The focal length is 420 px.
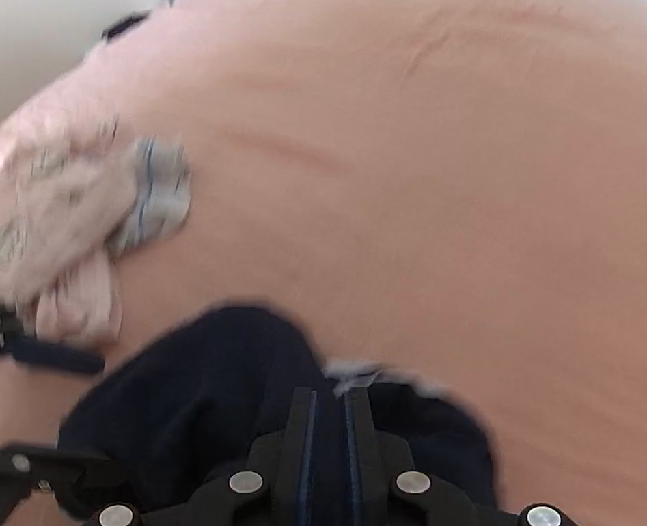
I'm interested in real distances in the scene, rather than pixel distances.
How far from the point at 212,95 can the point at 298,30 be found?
0.197 m

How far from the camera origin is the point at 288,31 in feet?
1.869

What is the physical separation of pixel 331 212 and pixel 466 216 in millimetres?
98

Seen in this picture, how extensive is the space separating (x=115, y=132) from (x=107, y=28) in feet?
6.386

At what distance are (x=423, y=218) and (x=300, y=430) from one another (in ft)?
0.722

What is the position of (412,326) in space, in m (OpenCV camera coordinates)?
(0.051, 0.037, 0.239)

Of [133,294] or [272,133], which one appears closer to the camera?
[133,294]

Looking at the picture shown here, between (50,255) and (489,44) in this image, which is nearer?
(50,255)

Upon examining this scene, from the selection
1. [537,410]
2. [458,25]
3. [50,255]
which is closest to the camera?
[537,410]

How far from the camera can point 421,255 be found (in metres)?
0.270

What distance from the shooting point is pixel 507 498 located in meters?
0.168

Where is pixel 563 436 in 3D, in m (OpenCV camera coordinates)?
(0.125, 0.089, 0.180)

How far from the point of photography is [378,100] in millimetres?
399

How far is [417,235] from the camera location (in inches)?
11.07

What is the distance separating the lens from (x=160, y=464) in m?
0.157

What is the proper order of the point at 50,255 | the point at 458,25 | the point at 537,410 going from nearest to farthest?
the point at 537,410 < the point at 50,255 < the point at 458,25

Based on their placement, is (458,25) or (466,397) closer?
(466,397)

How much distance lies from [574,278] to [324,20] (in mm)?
537

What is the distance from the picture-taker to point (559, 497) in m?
0.161

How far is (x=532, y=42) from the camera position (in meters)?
0.452

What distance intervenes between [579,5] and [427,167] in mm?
584

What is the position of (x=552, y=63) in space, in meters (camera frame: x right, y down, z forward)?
(0.272, -0.245, 0.412)

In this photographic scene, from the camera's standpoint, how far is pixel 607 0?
573mm
